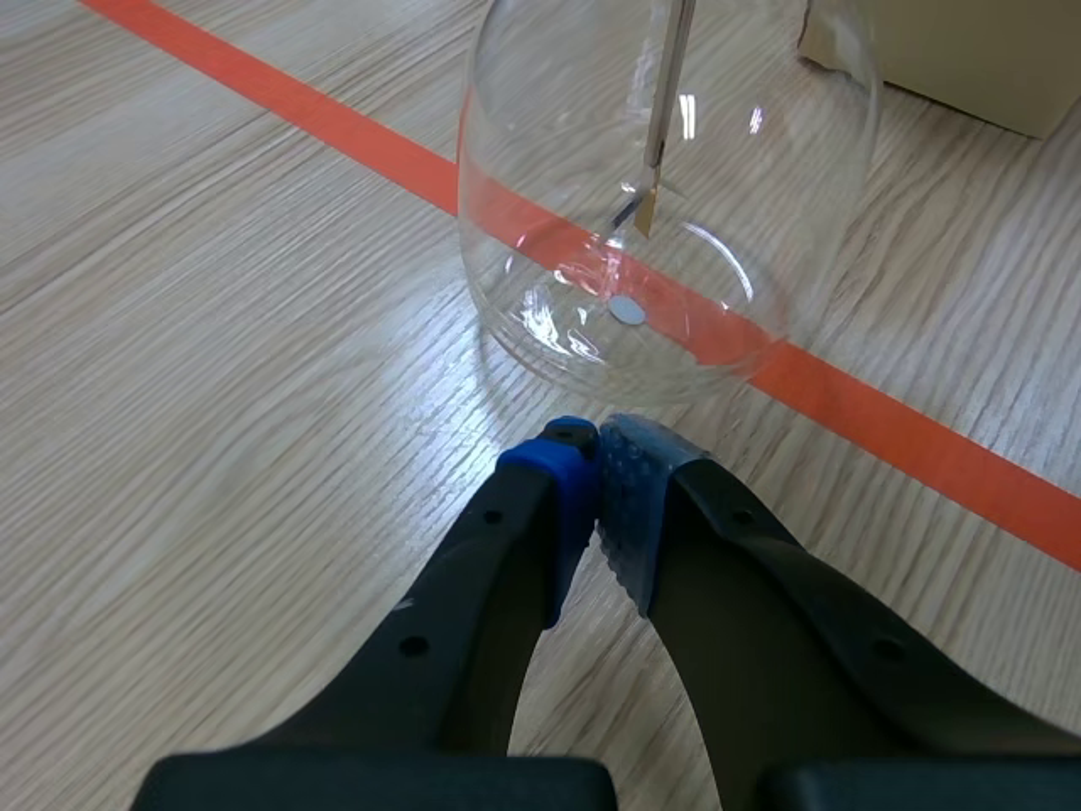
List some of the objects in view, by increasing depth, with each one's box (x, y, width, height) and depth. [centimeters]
1. red tape strip: [83, 0, 998, 569], 16.2 cm
2. cardboard box: [799, 0, 282, 137], 22.9 cm

